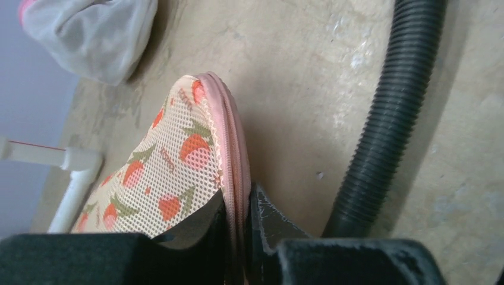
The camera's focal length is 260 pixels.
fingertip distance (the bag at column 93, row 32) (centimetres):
27.7
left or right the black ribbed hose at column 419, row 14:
right
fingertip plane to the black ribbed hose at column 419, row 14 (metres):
0.058
